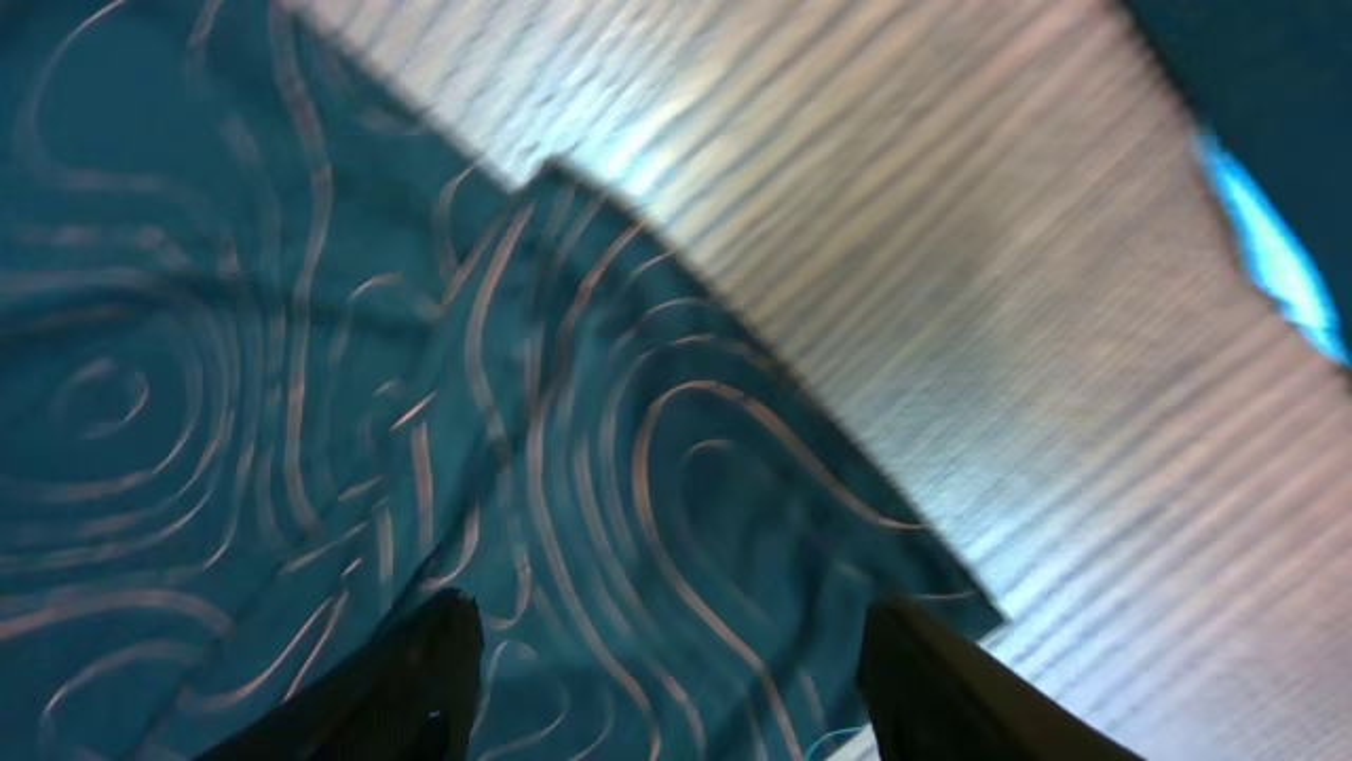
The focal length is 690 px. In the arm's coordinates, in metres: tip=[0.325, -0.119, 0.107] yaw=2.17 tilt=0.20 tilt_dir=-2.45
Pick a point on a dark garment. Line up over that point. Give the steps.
Dark garment: at (383, 381)
Spot straight below the gripper: (679, 404)
Gap right in the picture ≈ -0.091 m
Gap up in the picture ≈ 0.005 m
Picture right, in the arm's axes = (cos(yaw), sin(yaw)) = (cos(2.17), sin(2.17)) = (-0.564, 0.826)
Picture up, in the arm's axes = (-sin(yaw), cos(yaw)) = (-0.826, -0.564)
Move = gap right × picture right + gap up × picture up = -0.091 × (-0.564, 0.826) + 0.005 × (-0.826, -0.564) = (0.047, -0.078) m
New position = tip + move = (0.325, -0.119) + (0.047, -0.078) = (0.372, -0.197) m
Length of the move = √(0.047² + (-0.078)²) = 0.091 m
Lined up before the move (within 0.02 m)? 0.091 ≥ 0.02, so no
